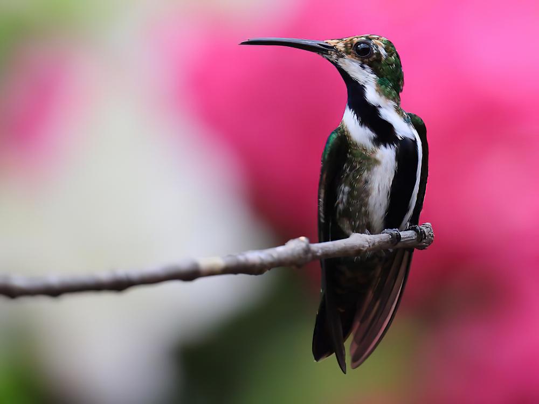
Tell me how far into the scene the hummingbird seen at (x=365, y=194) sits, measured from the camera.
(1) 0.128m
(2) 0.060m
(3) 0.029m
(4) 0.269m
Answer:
(4)
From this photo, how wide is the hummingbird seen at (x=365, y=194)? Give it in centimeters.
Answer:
2.8cm.
